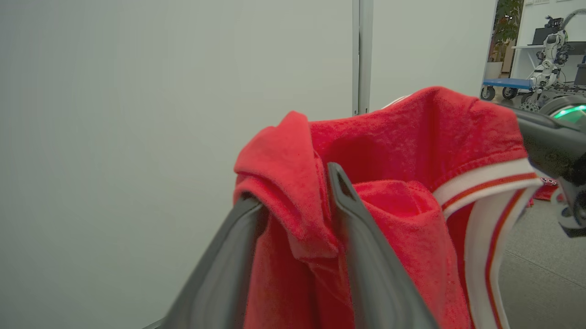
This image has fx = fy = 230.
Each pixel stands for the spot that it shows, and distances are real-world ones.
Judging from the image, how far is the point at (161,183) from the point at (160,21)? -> 11.4 inches
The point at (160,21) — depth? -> 14.1 inches
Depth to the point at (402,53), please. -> 29.0 inches
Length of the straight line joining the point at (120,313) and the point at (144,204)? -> 10.3 inches
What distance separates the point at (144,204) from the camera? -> 17.1 inches
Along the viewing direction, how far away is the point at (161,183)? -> 17.4 inches
